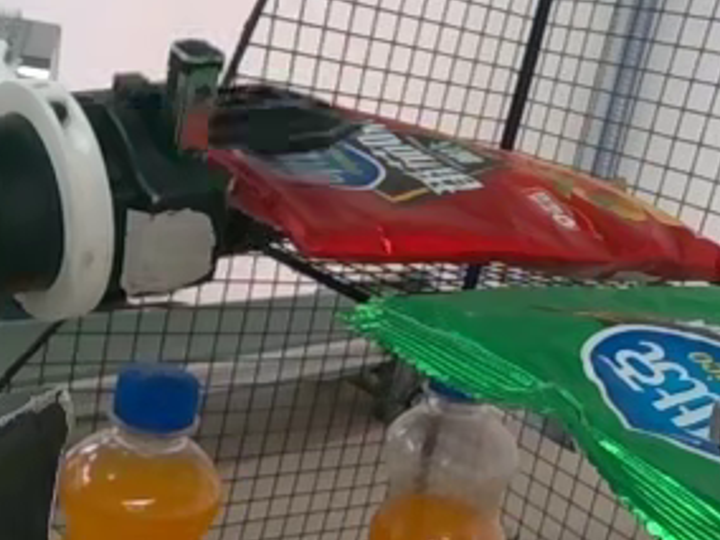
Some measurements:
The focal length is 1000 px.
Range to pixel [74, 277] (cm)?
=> 25.9 cm
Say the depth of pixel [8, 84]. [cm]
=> 26.6 cm
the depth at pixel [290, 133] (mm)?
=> 321 mm
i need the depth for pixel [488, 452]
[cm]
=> 41.4 cm
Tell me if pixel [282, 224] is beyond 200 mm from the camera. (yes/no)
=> yes
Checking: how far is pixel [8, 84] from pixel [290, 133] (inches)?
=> 3.6 in
